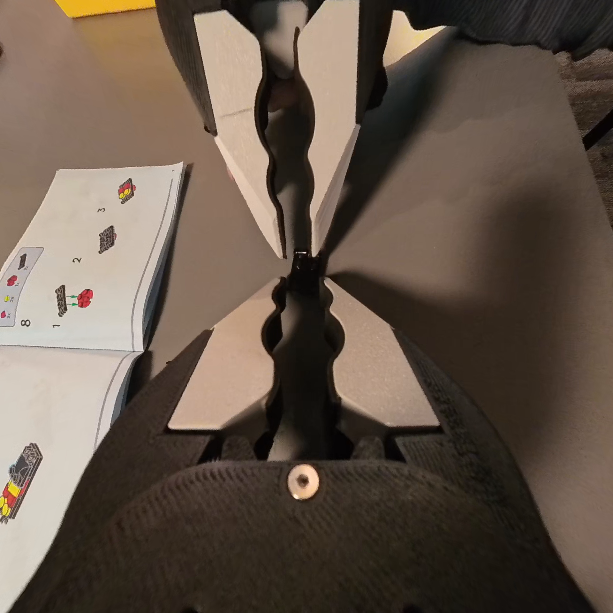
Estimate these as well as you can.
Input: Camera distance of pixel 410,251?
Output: 15.7 centimeters
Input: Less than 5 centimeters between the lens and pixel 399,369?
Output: nope
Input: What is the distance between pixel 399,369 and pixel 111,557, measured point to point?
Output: 7.4 centimeters
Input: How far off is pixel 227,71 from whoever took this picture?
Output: 10.8 centimeters
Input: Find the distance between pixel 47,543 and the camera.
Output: 12.2 centimeters
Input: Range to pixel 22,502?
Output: 12.7 centimeters
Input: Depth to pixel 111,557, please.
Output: 4.1 centimeters
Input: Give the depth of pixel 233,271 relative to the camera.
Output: 16.3 centimeters
